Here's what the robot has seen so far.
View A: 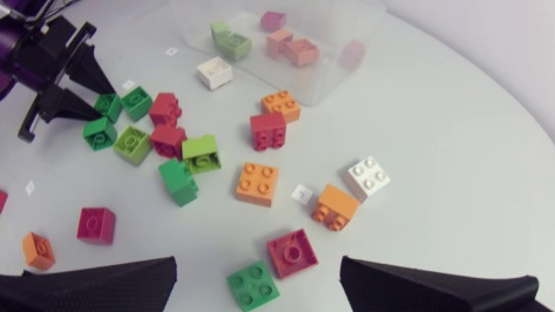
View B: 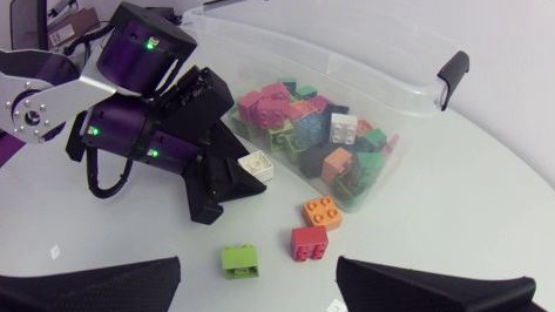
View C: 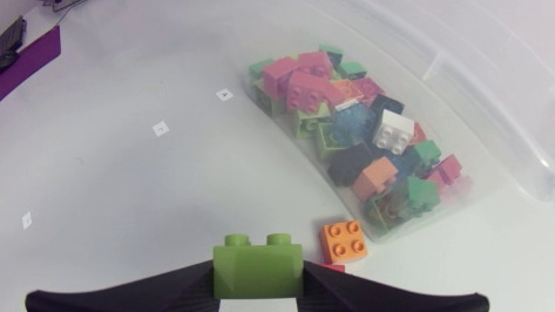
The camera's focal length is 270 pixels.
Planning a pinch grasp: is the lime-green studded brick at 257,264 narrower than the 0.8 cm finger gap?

no

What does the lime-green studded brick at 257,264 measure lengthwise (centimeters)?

Somewhere around 3.2 cm.

